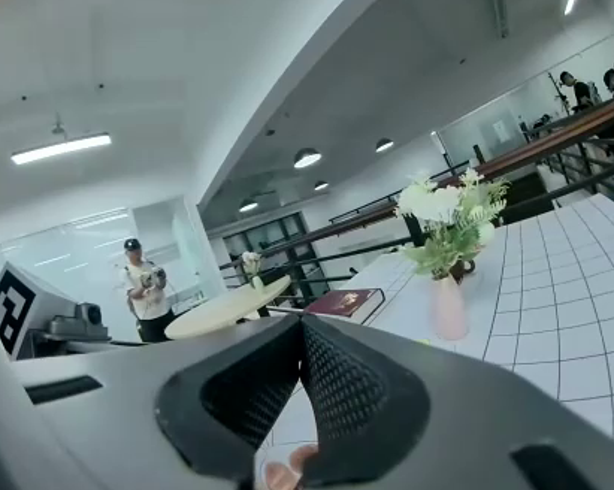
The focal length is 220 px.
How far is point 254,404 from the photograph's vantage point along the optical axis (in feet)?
0.258

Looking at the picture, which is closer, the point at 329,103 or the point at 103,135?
the point at 103,135

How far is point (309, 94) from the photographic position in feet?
10.931

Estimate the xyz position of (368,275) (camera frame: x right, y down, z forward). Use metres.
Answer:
(0.264, 0.137, 0.978)

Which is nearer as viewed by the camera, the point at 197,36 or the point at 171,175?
the point at 197,36

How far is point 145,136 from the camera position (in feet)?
9.399

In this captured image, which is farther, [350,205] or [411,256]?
[350,205]

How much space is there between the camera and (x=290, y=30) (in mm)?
1134

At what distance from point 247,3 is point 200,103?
152.8 cm

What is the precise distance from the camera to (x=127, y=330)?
285.3cm

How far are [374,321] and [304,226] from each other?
238.61 inches

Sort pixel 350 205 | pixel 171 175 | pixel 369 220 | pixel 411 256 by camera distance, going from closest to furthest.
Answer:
pixel 411 256
pixel 369 220
pixel 171 175
pixel 350 205

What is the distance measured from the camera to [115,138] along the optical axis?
2569 millimetres

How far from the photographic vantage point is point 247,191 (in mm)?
5690

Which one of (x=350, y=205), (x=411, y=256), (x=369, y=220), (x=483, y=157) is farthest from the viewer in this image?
(x=350, y=205)

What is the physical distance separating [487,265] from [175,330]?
63.51 inches

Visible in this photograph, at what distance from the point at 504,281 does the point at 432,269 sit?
0.837 ft

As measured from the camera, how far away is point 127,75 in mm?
1853

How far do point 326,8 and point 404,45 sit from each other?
2924 millimetres

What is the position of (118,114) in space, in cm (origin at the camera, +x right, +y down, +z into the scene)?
(-276.6, -176.8, 232.5)

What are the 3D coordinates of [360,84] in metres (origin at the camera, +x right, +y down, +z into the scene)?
(1.024, -2.913, 3.430)

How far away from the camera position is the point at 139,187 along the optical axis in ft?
9.674

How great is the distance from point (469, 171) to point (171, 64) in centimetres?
333.4
